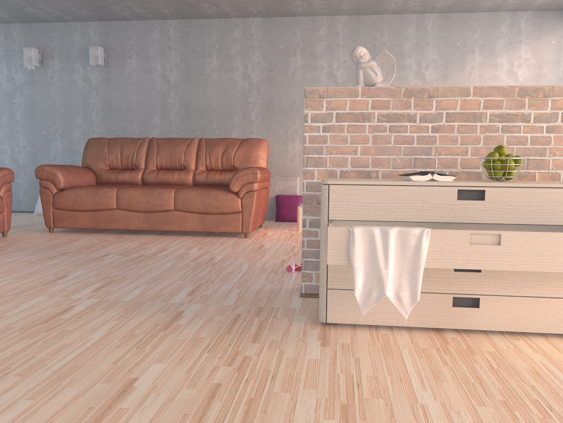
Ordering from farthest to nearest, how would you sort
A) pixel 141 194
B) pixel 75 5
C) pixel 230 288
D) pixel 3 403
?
pixel 75 5 → pixel 141 194 → pixel 230 288 → pixel 3 403

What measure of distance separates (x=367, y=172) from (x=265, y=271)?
104 centimetres

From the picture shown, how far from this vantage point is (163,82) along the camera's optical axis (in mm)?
6196

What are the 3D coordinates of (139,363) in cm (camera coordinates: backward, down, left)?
(-165, 51, 48)

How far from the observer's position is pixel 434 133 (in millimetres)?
2359

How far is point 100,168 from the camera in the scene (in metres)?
5.28

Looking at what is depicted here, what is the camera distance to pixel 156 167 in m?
5.24

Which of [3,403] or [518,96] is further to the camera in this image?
[518,96]

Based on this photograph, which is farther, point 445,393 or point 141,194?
point 141,194

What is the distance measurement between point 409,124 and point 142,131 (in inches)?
183

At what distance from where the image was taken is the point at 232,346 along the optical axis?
1.82 meters

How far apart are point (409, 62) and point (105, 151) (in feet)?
12.0

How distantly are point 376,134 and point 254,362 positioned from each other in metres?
1.28

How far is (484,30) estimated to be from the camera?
5.70 m

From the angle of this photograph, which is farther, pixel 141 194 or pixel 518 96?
pixel 141 194

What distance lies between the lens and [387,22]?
582 centimetres

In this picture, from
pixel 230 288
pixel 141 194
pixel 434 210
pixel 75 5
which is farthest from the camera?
pixel 75 5

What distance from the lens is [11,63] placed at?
6.40 m

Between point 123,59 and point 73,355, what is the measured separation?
17.3 feet

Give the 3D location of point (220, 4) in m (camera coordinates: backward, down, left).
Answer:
(-5.49, -2.33, 0.69)

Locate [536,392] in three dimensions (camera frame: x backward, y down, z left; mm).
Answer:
(-1466, 545, -766)

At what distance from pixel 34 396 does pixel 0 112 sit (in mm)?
6187

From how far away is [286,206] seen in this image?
5823 millimetres
